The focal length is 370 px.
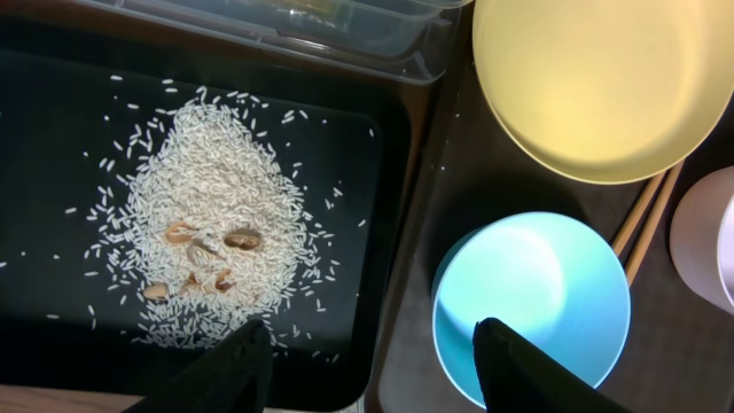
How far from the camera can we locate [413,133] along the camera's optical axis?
24.6 cm

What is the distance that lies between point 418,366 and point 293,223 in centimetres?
13.0

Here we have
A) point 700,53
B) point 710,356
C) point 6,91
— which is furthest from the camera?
point 710,356

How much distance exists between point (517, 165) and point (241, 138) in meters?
0.184

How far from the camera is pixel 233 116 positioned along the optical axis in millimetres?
233

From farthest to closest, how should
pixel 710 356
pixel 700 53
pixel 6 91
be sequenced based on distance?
pixel 710 356 > pixel 700 53 > pixel 6 91

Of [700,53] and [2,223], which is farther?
[700,53]

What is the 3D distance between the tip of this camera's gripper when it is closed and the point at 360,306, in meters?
0.157

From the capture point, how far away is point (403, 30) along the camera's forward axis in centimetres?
23.4

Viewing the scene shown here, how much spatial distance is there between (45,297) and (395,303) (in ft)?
0.717

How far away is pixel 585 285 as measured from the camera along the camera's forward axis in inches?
9.53

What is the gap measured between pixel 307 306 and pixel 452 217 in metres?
0.113

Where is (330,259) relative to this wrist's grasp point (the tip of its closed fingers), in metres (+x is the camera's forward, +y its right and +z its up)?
(0.150, -0.025, 0.000)

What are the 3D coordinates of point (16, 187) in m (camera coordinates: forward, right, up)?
(0.222, -0.212, 0.012)

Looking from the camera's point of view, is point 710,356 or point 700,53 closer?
point 700,53

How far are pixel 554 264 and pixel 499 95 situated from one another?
0.121 meters

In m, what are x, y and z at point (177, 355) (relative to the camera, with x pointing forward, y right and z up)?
(0.236, -0.123, -0.094)

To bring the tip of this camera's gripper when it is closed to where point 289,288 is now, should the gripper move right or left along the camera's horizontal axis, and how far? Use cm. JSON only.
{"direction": "left", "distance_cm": 5.1}

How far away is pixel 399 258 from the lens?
9.86 inches

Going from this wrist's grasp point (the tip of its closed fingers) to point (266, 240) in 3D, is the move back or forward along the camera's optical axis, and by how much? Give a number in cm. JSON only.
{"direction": "forward", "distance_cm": 14.0}

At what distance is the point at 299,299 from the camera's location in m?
0.244

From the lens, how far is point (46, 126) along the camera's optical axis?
221 mm

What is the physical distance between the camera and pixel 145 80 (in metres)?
0.226

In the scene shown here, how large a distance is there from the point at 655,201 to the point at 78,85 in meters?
0.392

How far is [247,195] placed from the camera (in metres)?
0.233

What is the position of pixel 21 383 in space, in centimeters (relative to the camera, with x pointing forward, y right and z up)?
(19.1, -18.0, -9.1)

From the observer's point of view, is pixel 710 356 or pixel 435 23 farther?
pixel 710 356
